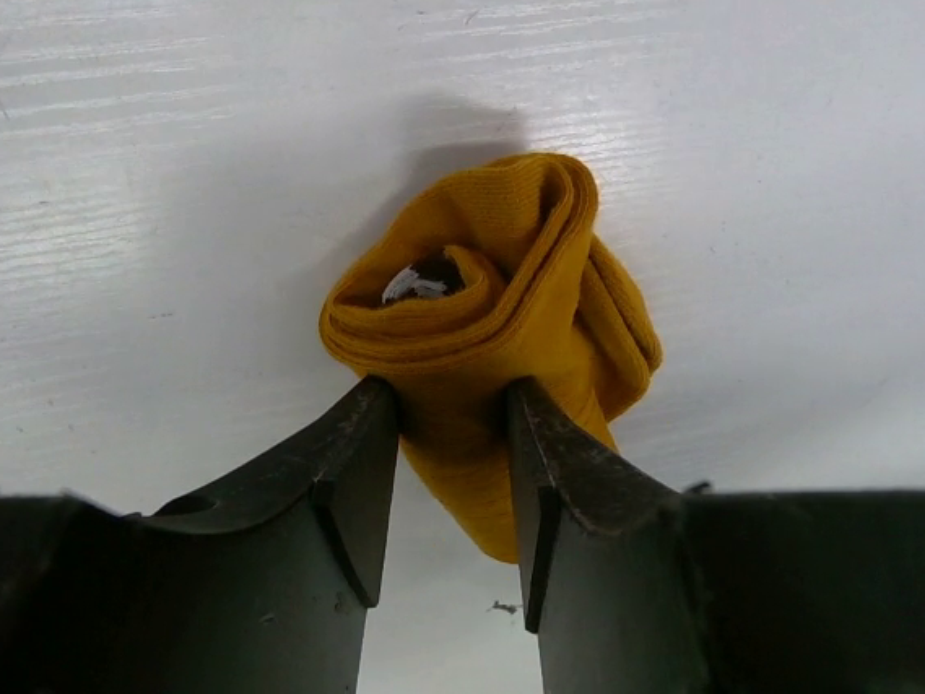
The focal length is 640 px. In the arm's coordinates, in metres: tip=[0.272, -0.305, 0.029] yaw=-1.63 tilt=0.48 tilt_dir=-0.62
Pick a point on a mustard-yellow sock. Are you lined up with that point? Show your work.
Mustard-yellow sock: at (548, 307)
Where the gripper would land: (451, 382)
Error right in the picture ≈ 0.020 m
Error up in the picture ≈ 0.021 m
Picture right, in the arm's axes = (cos(yaw), sin(yaw)) = (cos(-1.63), sin(-1.63)) = (-0.059, -0.998)
Picture up, in the arm's axes = (-sin(yaw), cos(yaw)) = (0.998, -0.059)
Move = error right × picture right + error up × picture up = 0.020 × (-0.059, -0.998) + 0.021 × (0.998, -0.059) = (0.020, -0.021) m
New position = tip + move = (0.272, -0.305) + (0.020, -0.021) = (0.292, -0.326) m
Distance to move = √(0.020² + (-0.021)²) = 0.029 m
Lined up (within 0.02 m)? 0.029 ≥ 0.02, so no
